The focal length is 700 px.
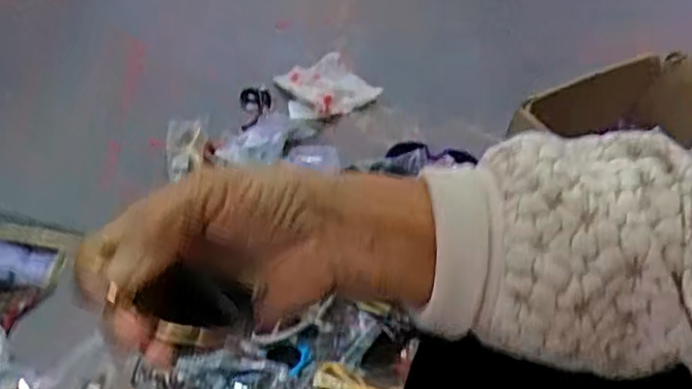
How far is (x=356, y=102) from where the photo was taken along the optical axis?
1.178 meters

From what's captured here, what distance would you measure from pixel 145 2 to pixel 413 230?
1367mm

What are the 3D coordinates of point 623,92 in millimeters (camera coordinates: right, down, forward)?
(393, -145, 991)

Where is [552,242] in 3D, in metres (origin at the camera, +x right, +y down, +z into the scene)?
(0.085, 0.020, 0.287)

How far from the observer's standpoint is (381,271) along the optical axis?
30.4 centimetres

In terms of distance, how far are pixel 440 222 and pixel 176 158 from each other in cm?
75.6

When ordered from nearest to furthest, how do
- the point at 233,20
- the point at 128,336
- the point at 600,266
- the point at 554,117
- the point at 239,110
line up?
the point at 128,336
the point at 600,266
the point at 554,117
the point at 239,110
the point at 233,20

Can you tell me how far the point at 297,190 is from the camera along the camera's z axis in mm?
289

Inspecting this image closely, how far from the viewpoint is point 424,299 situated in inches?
12.29

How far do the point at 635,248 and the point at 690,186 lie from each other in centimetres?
4.5

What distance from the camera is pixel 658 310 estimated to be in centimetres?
29.2

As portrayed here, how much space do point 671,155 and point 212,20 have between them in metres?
1.253

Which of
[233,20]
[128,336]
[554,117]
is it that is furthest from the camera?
[233,20]

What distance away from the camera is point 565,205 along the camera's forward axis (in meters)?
0.289

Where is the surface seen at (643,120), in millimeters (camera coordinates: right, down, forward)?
(462, -115, 1086)

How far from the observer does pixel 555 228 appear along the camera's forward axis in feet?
0.940

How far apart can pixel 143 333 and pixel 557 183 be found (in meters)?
0.176

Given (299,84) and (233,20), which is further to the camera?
(233,20)

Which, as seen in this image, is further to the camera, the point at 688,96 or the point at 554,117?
the point at 688,96

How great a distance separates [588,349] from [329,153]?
0.757m

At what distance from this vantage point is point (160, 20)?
1543 millimetres

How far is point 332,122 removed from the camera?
1130 mm
